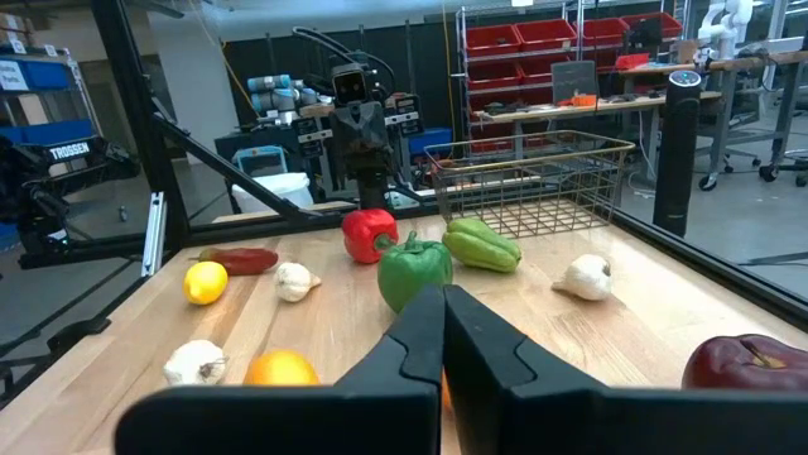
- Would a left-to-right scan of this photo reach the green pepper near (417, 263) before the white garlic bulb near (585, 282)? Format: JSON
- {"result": "yes"}
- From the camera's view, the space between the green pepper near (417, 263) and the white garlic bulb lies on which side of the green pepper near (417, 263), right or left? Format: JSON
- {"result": "right"}
